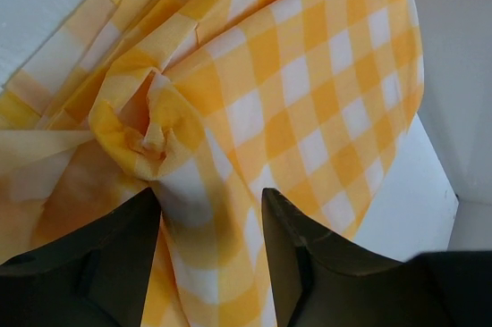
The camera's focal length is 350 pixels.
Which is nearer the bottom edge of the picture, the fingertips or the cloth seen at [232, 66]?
the fingertips

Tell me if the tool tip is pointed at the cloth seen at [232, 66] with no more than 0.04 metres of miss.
yes

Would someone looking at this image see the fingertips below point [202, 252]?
no

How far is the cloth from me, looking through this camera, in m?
0.173

